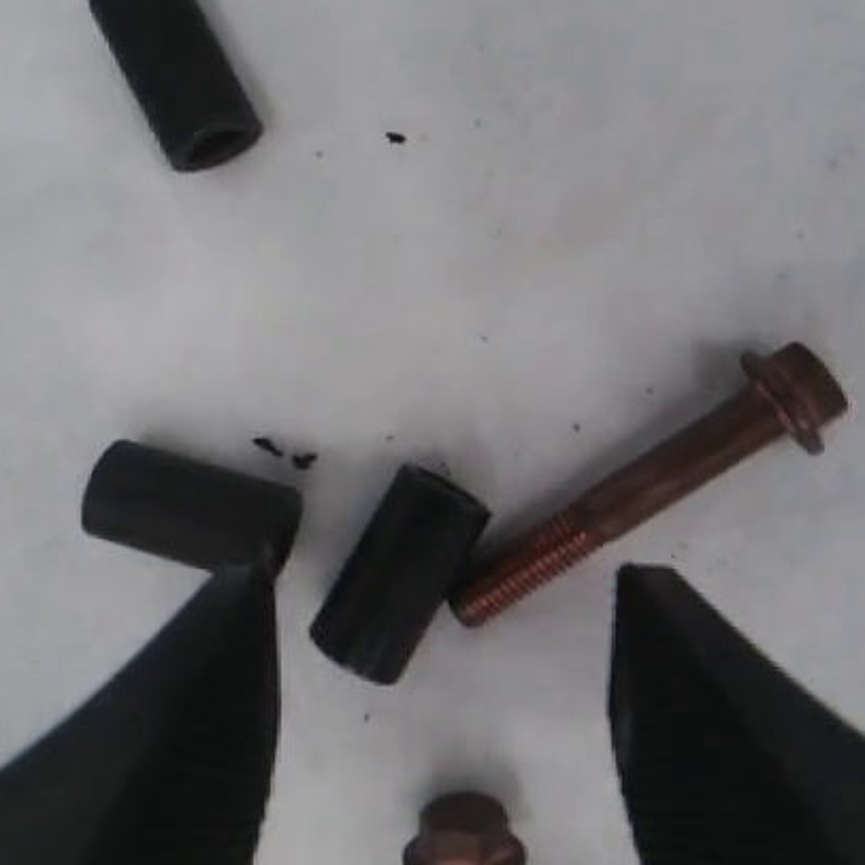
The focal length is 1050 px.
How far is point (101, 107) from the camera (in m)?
0.184
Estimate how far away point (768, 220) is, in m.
0.175
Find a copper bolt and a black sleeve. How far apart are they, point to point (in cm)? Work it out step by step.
Copper bolt: pixel (657, 484), depth ≈ 17.1 cm
Black sleeve: pixel (395, 572), depth ≈ 16.9 cm
Difference in the image plane ≈ 4.5 cm
Depth difference = 17.1 - 16.9 = 0.2 cm
Distance = sqrt(difference in the image plane^2 + depth difference^2) = sqrt(4.5^2 + 0.2^2) = 4.5 cm
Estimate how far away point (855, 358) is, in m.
0.173
